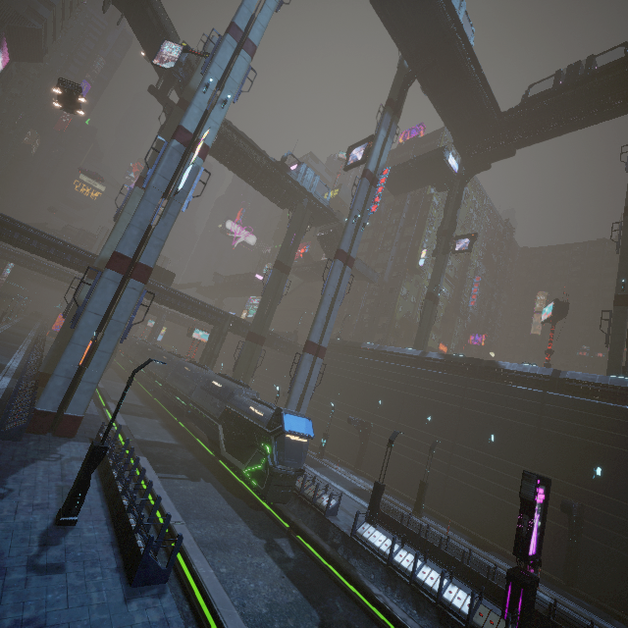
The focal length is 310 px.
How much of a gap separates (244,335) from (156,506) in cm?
3282

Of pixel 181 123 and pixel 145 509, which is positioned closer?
pixel 145 509

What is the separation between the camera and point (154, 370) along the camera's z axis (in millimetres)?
39906

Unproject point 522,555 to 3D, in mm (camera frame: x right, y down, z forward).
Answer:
(8078, 9370, 12164)

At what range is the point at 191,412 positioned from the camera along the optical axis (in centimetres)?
2747

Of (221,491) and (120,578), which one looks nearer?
(120,578)

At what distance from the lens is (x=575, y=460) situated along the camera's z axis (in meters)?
22.1

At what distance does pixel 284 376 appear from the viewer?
163 ft

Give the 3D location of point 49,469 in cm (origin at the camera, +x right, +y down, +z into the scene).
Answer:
(-1096, 645, 1302)

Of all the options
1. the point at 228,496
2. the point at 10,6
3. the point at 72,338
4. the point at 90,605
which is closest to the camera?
the point at 90,605

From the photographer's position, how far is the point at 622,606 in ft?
60.2

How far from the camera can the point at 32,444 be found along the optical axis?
14648 millimetres

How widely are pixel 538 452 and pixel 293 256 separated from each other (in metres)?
30.0

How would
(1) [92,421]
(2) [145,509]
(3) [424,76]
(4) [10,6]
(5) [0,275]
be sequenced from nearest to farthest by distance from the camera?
(2) [145,509], (1) [92,421], (3) [424,76], (4) [10,6], (5) [0,275]

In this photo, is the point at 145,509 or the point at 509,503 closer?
the point at 145,509

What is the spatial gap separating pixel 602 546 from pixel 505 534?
18.4 feet

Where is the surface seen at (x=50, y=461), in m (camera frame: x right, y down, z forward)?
(-11.48, 6.43, 13.68)

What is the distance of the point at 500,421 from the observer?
85.6 ft

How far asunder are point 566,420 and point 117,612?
92.8 feet

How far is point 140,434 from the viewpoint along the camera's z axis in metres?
24.8

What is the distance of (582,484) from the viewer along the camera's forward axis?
21.5 meters

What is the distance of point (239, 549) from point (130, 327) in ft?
43.1

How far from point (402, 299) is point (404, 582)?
4477cm
